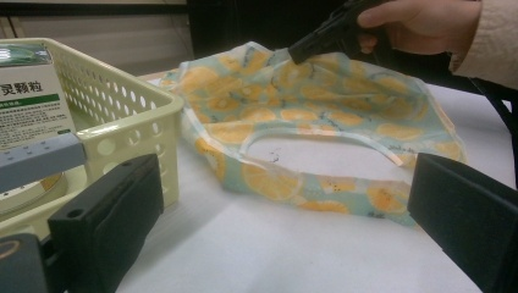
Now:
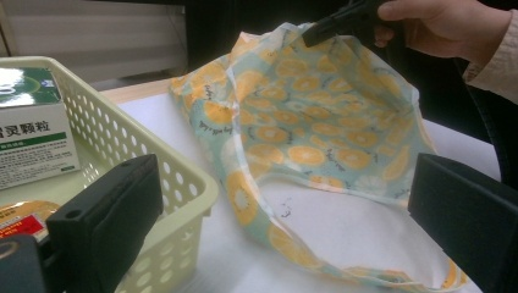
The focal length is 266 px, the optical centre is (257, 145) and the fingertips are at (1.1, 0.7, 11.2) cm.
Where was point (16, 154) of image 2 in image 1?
[13, 114]
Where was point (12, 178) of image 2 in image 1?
[12, 138]
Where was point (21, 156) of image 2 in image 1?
[18, 116]
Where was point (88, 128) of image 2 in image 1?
[82, 95]
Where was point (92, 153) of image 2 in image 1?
[87, 120]
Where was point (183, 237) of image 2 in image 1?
[159, 153]
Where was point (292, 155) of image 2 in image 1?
[284, 116]
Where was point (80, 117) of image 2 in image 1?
[75, 87]
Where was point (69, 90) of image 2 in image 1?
[65, 64]
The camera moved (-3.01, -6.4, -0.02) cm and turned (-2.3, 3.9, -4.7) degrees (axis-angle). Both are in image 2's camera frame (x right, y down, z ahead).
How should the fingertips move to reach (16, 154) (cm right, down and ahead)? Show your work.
In image 1: (13, 114)
Lens distortion: small
Without the rotation = (13, 114) rotated by (2.3, -3.9, 4.7) degrees = (-20, 78)
Parallax in y = 78 - 154 = -76 px
Pixels from centre = 78 - 145 = -67 px
Depth = (focal length × move down - pixels from centre × move ahead) / parallax = (266 × (-6.4) - (-67) × (-0.02)) / (-76) = (-1702.4 - 1.34) / (-76) = -1703.74 / (-76) = 22.4 cm
Right of the camera ≈ -20.6 cm
Down from the camera ≈ 0.7 cm
Offset = (right, down, depth) - fingertips = (-20.6, 0.7, 22.4) - (1.1, 0.7, 11.2) = (-21.7, 0.0, 11.2) cm
Between the fingers? no
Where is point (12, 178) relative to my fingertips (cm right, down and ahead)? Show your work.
In image 1: (12, 138)
Lens distortion: small
Without the rotation = (12, 138) rotated by (2.3, -3.9, 4.7) degrees = (-23, 104)
Parallax in y = 104 - 178 = -74 px
Pixels from centre = 104 - 145 = -41 px
Depth = (focal length × move down - pixels from centre × move ahead) / parallax = (266 × (-6.4) - (-41) × (-0.02)) / (-74) = (-1702.4 - 0.82) / (-74) = -1703.22 / (-74) = 23.0 cm
Right of the camera ≈ -21.5 cm
Down from the camera ≈ 2.9 cm
Offset = (right, down, depth) - fingertips = (-21.5, 2.9, 23.0) - (1.1, 0.7, 11.2) = (-22.6, 2.2, 11.8) cm
Between the fingers? no
